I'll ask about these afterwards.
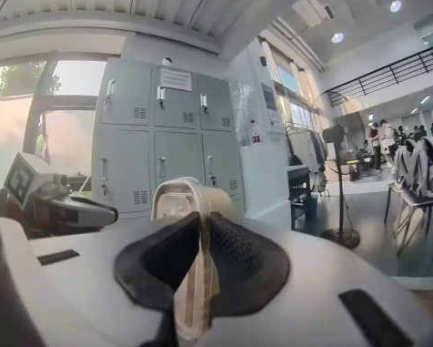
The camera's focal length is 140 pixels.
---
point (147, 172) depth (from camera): 67 cm
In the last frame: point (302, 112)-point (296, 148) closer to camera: Point (296, 148)
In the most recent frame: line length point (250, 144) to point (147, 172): 79 cm
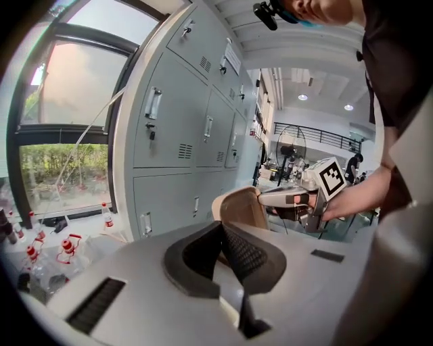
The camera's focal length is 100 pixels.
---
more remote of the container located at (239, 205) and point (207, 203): Point (207, 203)
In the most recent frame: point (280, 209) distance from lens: 23 cm
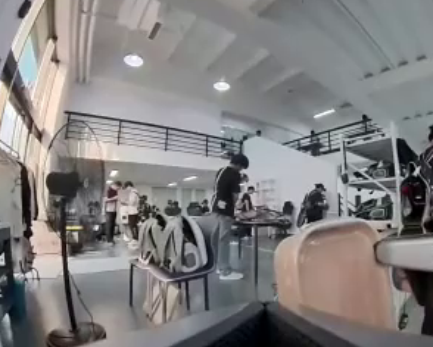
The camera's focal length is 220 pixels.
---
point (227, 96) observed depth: 659 cm
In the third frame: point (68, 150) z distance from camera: 531 cm
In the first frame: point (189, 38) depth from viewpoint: 113 cm
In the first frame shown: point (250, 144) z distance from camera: 108 cm
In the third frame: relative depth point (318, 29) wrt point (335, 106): -362 cm
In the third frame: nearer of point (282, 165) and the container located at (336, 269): The container located at (336, 269)
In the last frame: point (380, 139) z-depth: 191 cm
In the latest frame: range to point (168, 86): 618 cm
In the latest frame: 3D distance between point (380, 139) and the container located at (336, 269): 237 cm
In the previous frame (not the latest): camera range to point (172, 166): 40 cm
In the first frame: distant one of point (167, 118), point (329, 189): Point (329, 189)
